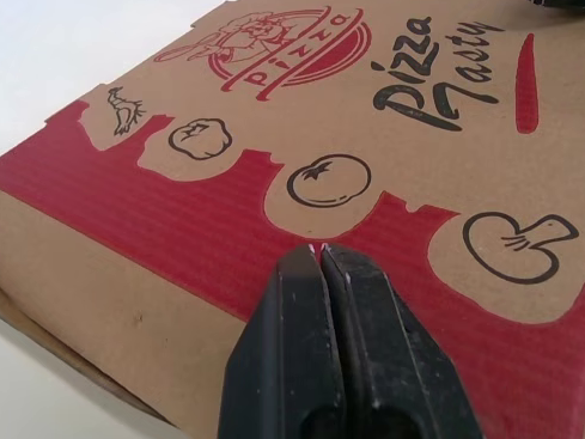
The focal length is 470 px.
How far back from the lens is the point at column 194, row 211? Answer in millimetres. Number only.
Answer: 130
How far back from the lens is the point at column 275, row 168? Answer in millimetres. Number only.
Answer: 138
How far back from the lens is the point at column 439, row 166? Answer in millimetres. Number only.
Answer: 129
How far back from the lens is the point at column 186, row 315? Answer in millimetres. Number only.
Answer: 111
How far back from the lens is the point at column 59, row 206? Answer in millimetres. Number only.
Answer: 138
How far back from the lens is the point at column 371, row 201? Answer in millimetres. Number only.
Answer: 123
